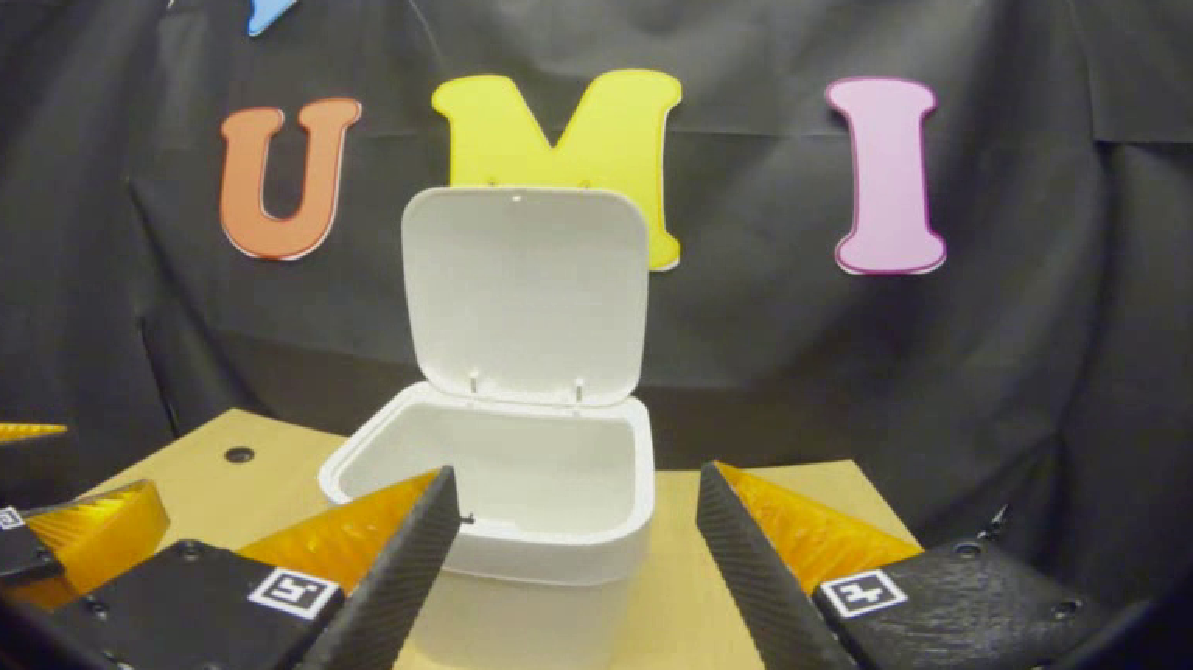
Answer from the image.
I'm wondering whether the lid is less wide than 10 inches. Reply YES or NO. Answer: YES.
Quick check: how far is the small square black-and-white marker located at (x=864, y=594) from the lid located at (x=524, y=255)? Give it in inches. Answer: ~11.7 inches
